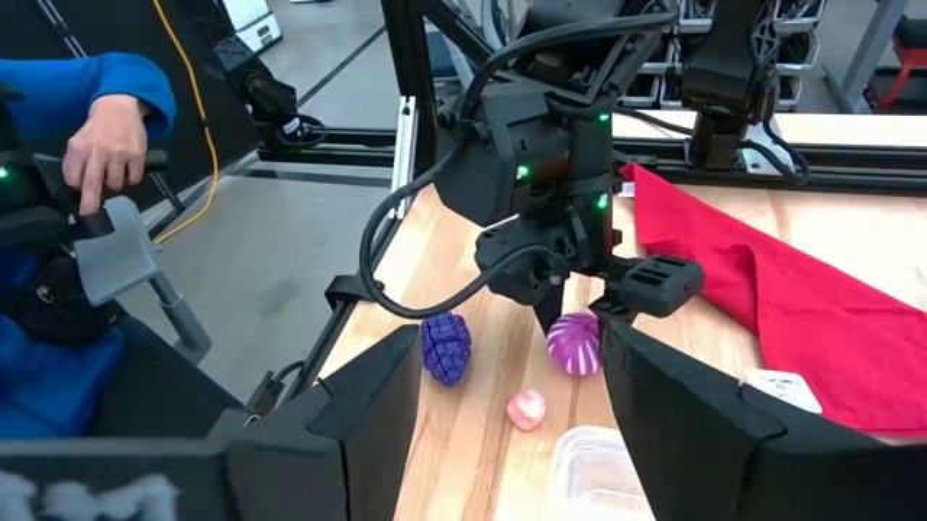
Next target the striped purple-pink toy fruit at x=574, y=352: what gripper-frame move gets the fingertips there in millimetres? Answer in JSON. Count right and up and forward as positive.
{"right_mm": 78, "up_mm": -146, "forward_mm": 235}
